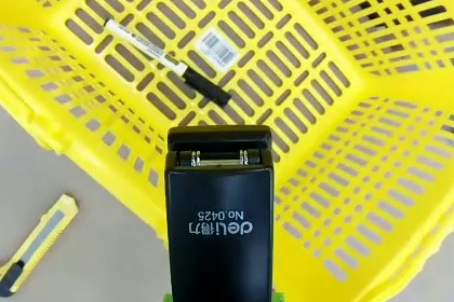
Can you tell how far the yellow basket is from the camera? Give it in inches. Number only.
13.8
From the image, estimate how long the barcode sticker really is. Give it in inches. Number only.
1.6
